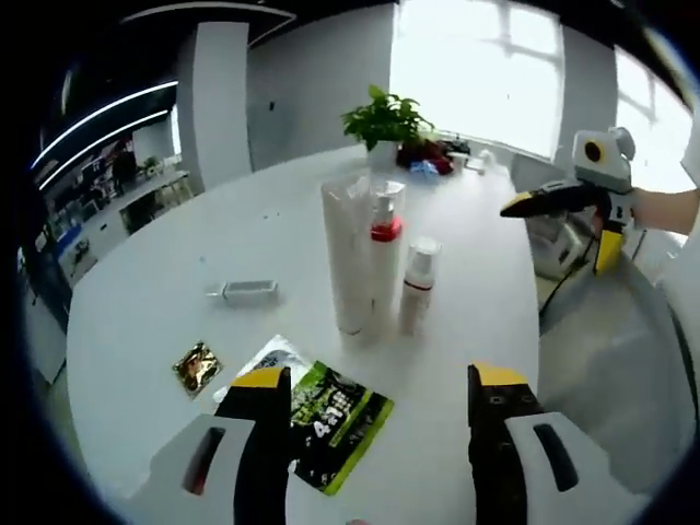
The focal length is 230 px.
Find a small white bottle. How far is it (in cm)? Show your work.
Location: (419, 281)
Edges: (404, 283), (431, 288)
Size in pixels = sqrt((431 - 404)**2 + (288 - 283)**2) = 27 px
Actual size ~ 2.6 cm
Depth = focal length * actual size / size in pixels = 230 * 2.6 / 27 = 22.1 cm
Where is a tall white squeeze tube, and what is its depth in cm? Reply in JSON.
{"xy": [346, 196], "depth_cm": 15.2}
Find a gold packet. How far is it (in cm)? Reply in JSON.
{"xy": [200, 365], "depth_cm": 20.9}
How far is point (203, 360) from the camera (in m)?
0.216
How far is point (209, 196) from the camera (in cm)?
72.3
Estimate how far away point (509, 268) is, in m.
0.386
